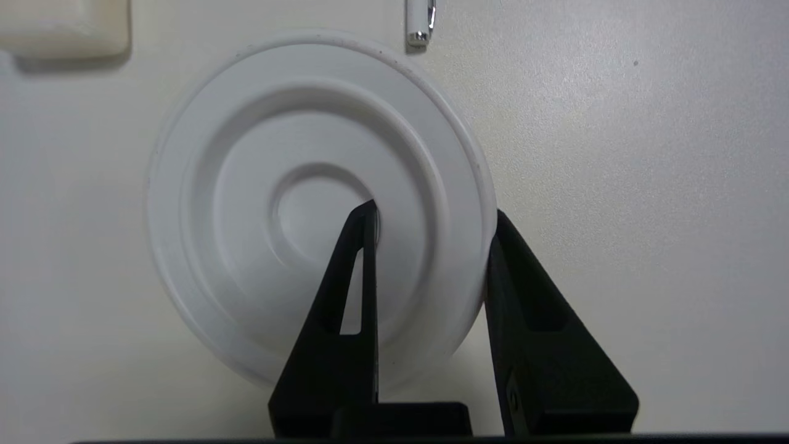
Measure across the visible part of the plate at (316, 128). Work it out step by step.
True size ≈ 13.8 cm
Edges: (148, 198), (495, 216)
Apparent size = √((495 − 148)² + (216 − 198)²) = 347 px
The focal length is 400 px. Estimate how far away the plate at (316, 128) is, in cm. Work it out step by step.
Depth = focal length × true size / apparent size = 400 × 13.8 / 347 = 15.9 cm
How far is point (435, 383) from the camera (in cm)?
17.4
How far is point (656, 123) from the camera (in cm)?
15.4
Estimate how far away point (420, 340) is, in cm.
14.8
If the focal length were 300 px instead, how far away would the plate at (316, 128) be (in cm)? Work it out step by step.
Depth = focal length × true size / apparent size = 300 × 13.8 / 347 = 11.9 cm
